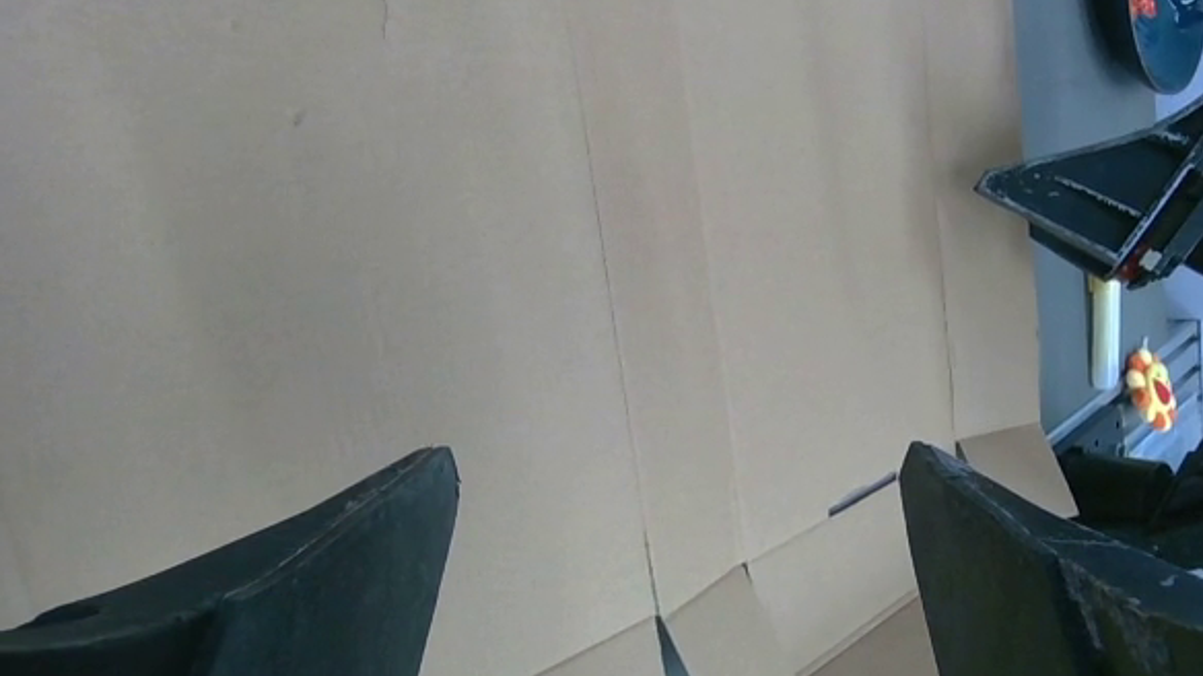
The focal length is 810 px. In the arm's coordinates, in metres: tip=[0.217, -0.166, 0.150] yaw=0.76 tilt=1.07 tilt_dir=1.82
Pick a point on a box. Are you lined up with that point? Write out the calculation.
Box: pixel (382, 170)
Going straight down, the gripper lands at: (393, 423)
Gap right in the picture ~ -0.005 m
Gap up in the picture ~ 0.079 m
Picture right, in the arm's axes = (cos(yaw), sin(yaw)) = (cos(0.76), sin(0.76)) = (0.725, 0.689)
Picture up, in the arm's axes = (-sin(yaw), cos(yaw)) = (-0.689, 0.725)
Move = gap right * picture right + gap up * picture up = -0.005 * (0.725, 0.689) + 0.079 * (-0.689, 0.725) = (-0.058, 0.054) m
New position = tip + move = (0.217, -0.166) + (-0.058, 0.054) = (0.159, -0.112) m
Distance to move = sqrt((-0.058)**2 + 0.054**2) = 0.079 m
Lined up (within 0.02 m)? 0.079 >= 0.02, so no
